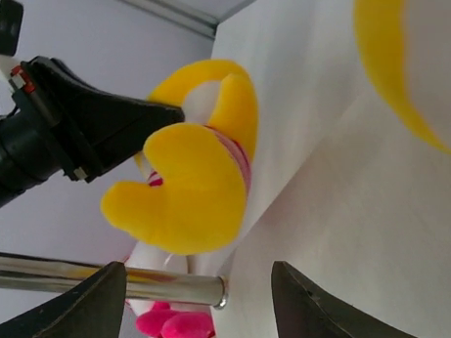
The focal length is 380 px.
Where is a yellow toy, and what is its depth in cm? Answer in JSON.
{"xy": [194, 163], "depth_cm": 23.2}
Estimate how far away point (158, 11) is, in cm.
62.9
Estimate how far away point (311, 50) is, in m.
0.38
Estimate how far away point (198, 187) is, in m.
0.24
